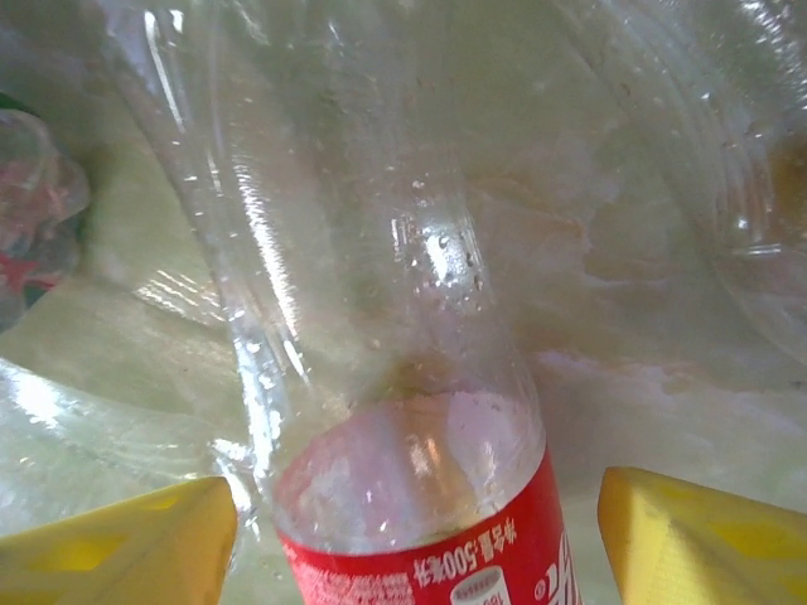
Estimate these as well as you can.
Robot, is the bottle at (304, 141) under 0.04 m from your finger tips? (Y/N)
N
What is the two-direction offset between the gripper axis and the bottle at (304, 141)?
left 0.028 m, up 0.057 m
